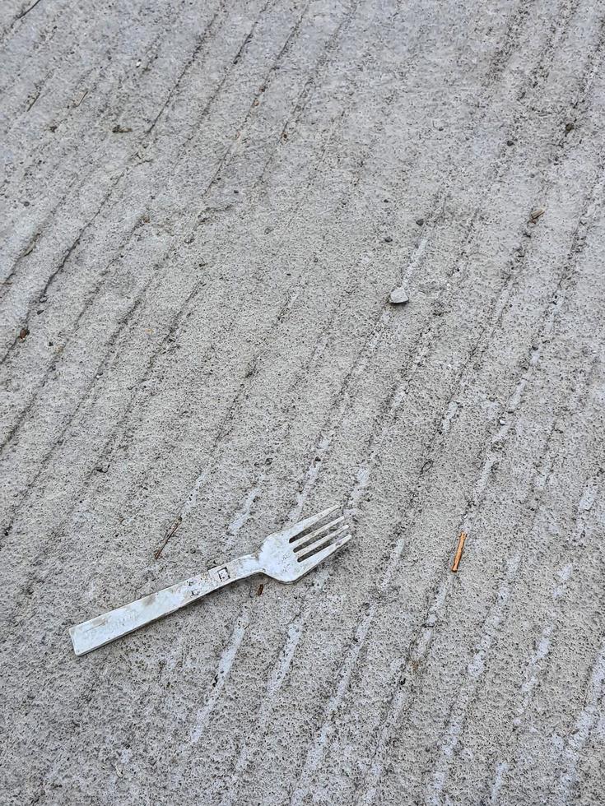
Operator: Camera distance of the fork tine @ <306, 523>, in cm? A rough figure will do.
Robot: 58cm
Operator: Tell me if the spot at pixel <34, 88> is nearer to the camera than 140cm. Write 1 for yes and 0 for no.
Robot: 1
Operator: What's the depth to the fork handle, in cm? A rough figure will do.
Robot: 57cm
Operator: Let me know the depth of the fork head. I need it in cm. A rough figure will do.
Robot: 58cm
Operator: How far does the white plastic fork @ <267, 560> lie from the point of view of this shot, in cm? A rough figure will do.
Robot: 57cm
Operator: which of the fork neck and the spot at pixel <125, 124> does the camera see from farther away
Robot: The spot at pixel <125, 124>
Operator: Checking: how far is the spot at pixel <67, 339> from my camera right now, in cm? A rough figure will do.
Robot: 63cm
